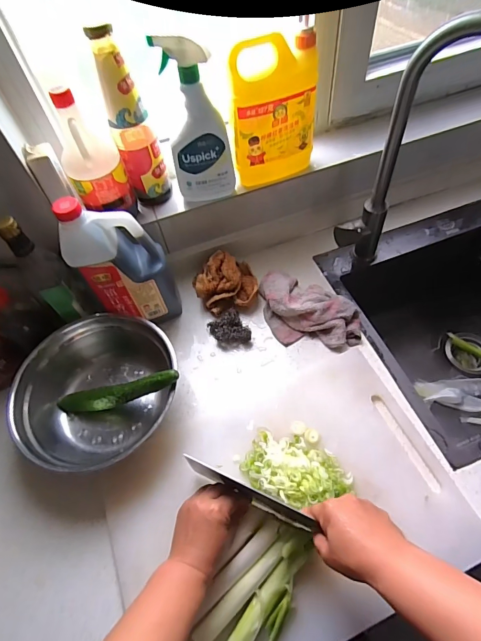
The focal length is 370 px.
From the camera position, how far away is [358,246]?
2.573 ft

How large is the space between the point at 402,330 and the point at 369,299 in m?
0.143

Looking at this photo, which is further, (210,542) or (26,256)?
(26,256)

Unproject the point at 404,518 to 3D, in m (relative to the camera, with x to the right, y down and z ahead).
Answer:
(0.224, 0.272, 0.507)

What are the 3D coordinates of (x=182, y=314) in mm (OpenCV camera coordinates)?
(-115, -13, 736)

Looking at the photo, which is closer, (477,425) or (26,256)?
(26,256)

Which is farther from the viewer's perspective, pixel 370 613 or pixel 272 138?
pixel 272 138

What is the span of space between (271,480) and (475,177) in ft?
2.860

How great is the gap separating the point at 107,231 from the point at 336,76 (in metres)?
0.533

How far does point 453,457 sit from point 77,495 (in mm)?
566

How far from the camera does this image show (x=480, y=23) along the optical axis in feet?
1.339

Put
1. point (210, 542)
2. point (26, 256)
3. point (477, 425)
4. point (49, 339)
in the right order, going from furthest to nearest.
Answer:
1. point (477, 425)
2. point (49, 339)
3. point (26, 256)
4. point (210, 542)

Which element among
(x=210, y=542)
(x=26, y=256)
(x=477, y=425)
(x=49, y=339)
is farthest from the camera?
(x=477, y=425)

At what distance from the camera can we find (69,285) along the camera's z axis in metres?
0.637

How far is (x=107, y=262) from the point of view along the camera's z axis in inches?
22.60

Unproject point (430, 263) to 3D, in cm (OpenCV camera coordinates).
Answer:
(53.4, -16.1, 103.9)

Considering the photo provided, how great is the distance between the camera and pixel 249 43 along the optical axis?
0.532 meters

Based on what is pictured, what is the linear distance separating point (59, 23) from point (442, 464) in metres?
0.900

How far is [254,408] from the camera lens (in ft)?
1.997

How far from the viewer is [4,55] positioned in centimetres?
51.5

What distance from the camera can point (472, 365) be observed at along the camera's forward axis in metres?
0.917

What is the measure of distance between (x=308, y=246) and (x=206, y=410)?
0.414 m

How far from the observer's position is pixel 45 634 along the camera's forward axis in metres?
0.485
